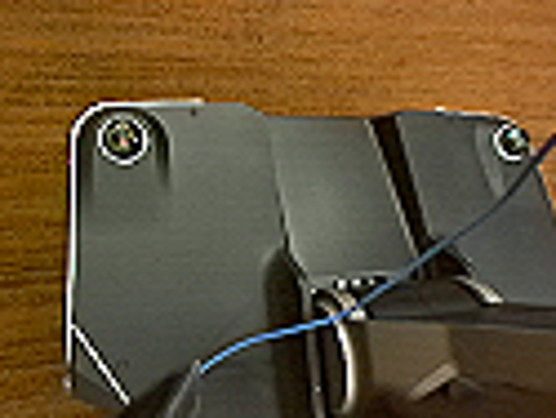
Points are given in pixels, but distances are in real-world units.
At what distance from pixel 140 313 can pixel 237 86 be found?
55.0 cm

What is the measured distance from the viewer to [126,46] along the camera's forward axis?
0.750m

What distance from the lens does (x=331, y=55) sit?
0.876 m

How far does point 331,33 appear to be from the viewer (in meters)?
0.884

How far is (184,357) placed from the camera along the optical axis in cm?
38.3

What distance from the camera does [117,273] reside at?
1.294 ft

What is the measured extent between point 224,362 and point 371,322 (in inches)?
5.83

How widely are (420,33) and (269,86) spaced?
0.396 metres

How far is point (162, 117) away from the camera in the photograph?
1.506 ft

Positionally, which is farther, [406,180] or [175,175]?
[406,180]

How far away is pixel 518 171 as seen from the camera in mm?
605

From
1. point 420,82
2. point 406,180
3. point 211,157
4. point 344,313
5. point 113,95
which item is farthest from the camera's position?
point 420,82

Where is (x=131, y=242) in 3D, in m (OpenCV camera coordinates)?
(-0.151, 0.034, 0.407)

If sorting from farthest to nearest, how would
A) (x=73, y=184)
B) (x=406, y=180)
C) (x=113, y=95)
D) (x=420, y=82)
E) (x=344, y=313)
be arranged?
(x=420, y=82) → (x=113, y=95) → (x=406, y=180) → (x=73, y=184) → (x=344, y=313)

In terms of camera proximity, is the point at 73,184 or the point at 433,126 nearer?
the point at 73,184

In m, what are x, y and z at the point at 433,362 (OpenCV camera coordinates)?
(0.108, 0.107, 0.289)

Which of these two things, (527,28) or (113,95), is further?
(527,28)

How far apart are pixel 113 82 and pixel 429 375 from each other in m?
0.699

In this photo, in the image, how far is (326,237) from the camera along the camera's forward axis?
0.504m

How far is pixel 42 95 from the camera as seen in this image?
689 millimetres

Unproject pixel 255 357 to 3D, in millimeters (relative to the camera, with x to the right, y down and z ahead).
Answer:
(-22, 145, 391)

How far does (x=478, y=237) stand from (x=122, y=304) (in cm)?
44.9

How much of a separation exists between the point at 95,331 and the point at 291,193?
0.273 meters
